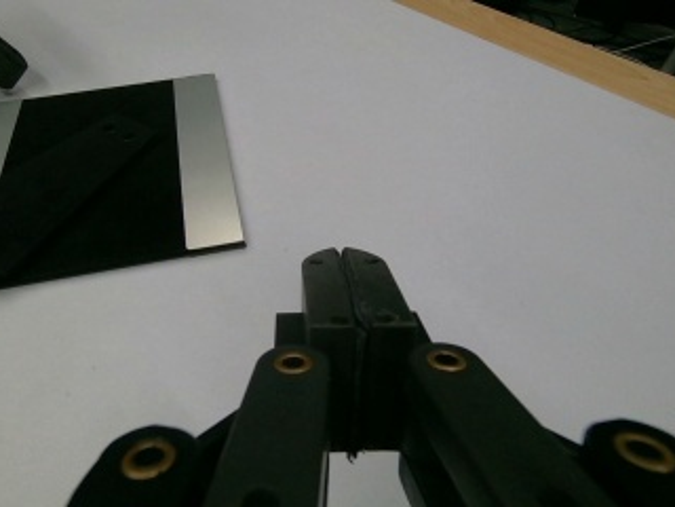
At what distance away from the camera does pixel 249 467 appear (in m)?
0.051

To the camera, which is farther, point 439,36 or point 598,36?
point 598,36

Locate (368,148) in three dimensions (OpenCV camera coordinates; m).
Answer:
(0.018, -0.063, 0.279)

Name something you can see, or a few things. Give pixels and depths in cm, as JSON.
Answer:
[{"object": "plate", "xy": [64, 195], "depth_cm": 24.0}]

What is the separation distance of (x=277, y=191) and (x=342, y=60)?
5.78 inches

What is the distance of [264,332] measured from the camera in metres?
0.198

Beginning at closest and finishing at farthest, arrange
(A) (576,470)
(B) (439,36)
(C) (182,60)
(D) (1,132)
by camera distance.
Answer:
(A) (576,470) → (D) (1,132) → (C) (182,60) → (B) (439,36)

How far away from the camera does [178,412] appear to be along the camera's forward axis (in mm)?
175

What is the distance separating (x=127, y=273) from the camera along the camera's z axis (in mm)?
214

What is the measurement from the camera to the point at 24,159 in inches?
10.19

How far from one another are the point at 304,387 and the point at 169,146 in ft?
0.793

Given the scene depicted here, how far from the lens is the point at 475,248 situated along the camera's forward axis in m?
0.235

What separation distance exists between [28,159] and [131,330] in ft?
0.471

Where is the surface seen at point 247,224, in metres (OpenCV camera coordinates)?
(-0.047, -0.015, 0.237)

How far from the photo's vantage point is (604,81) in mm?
370

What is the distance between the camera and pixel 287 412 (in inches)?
2.37

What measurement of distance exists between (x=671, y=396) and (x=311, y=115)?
23.5cm

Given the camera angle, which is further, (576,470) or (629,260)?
(629,260)
